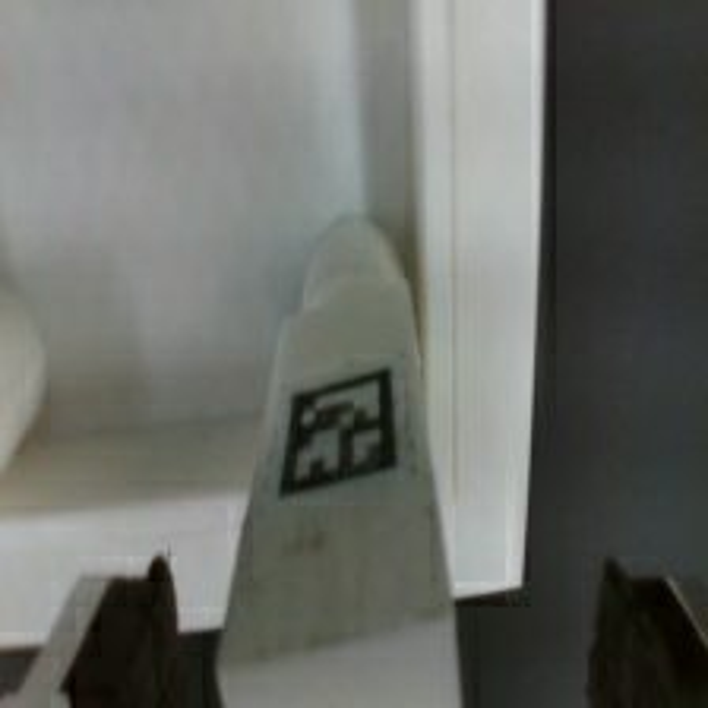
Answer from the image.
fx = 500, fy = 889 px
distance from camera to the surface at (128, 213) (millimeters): 149
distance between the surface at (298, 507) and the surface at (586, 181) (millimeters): 112
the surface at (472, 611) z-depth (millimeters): 190
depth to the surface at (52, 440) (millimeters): 166
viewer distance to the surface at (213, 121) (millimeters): 144
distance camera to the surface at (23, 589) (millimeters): 150
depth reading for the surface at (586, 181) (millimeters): 153
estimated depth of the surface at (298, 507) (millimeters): 89
